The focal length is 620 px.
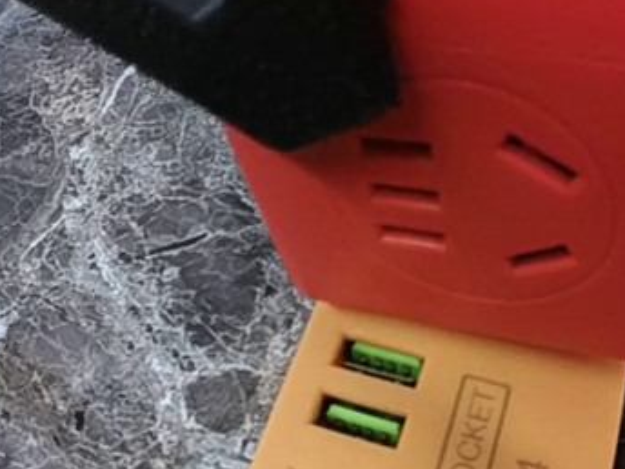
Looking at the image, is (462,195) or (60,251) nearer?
(462,195)

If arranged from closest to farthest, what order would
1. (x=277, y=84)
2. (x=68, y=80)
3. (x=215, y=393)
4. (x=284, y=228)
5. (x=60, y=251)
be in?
(x=277, y=84)
(x=284, y=228)
(x=215, y=393)
(x=60, y=251)
(x=68, y=80)

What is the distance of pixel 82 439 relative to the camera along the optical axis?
13.7cm

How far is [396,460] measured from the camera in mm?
75

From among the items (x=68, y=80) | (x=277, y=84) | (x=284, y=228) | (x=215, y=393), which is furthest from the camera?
(x=68, y=80)

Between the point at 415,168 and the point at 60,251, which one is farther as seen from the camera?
the point at 60,251

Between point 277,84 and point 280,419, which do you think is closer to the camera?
point 277,84

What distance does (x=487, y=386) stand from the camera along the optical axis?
7.7 cm

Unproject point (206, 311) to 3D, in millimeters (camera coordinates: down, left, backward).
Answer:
(19, 26, -151)

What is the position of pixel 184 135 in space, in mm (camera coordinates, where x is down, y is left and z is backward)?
(-32, 41, -196)

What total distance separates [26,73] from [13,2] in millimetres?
101

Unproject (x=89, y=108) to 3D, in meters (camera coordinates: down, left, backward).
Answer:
(-0.047, 0.084, -0.221)

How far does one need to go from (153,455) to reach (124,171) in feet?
0.31

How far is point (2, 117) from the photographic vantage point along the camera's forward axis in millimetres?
237

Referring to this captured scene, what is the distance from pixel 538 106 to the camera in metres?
0.05

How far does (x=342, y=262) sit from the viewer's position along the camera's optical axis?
0.07 meters

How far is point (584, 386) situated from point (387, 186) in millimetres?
39

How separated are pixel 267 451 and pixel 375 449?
0.047ft

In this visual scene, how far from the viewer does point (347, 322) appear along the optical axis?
0.09 m

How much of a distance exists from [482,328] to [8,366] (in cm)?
13.5

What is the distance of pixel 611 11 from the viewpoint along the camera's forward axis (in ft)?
0.12

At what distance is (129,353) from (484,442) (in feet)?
0.33

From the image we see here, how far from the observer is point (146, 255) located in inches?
6.59
